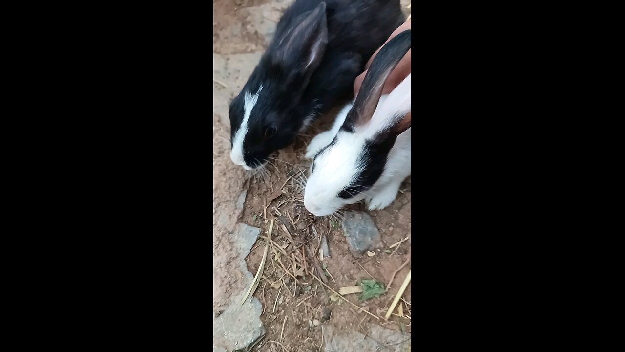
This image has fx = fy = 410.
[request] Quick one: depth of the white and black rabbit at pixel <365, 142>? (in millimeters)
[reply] 283 millimeters
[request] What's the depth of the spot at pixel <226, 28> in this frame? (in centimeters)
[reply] 34.9 centimeters
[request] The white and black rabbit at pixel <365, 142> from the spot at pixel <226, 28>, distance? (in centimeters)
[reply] 16.5 centimeters
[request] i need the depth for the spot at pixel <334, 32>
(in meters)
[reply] 0.322 meters
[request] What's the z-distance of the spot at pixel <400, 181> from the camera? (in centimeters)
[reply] 31.5 centimeters
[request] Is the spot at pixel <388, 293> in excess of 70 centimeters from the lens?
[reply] no
